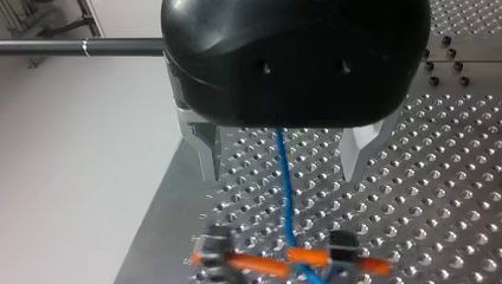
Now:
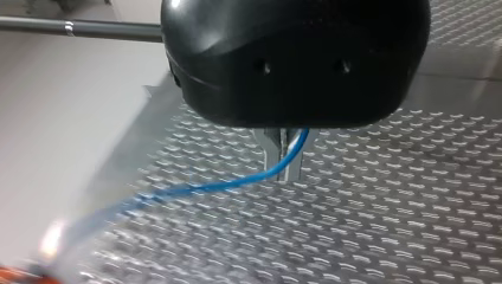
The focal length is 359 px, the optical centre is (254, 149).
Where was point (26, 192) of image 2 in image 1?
[28, 233]
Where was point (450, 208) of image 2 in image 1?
out of view
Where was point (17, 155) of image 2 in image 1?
[15, 195]
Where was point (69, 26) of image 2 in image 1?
[84, 45]
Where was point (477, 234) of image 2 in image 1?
out of view
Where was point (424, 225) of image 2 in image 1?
out of view
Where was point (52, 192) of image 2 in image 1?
[57, 230]
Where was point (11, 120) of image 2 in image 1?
[6, 159]
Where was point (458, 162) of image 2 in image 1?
out of view
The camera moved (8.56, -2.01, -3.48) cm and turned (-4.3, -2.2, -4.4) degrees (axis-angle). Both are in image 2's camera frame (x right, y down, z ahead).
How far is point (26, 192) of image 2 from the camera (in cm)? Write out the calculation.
In image 1: (28, 233)
Lens distortion: small
Corrected for the turn = (28, 233) rotated by (4.3, 2.2, 4.4) degrees = (45, 187)
Shift in x = 45 - 26 = 19 px
Pixels from centre = 45 - 254 = -209 px
Depth = (focal length * move right - pixels from centre * move ahead) / shift = (359 * 8.56 - (-209) * (-3.48)) / 19 = (3073.04 - 727.32) / 19 = 2345.72 / 19 = 123.5 cm
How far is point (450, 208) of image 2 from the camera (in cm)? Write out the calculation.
In image 1: out of view, so can't triangulate
Depth by eye ~ 30.3 cm
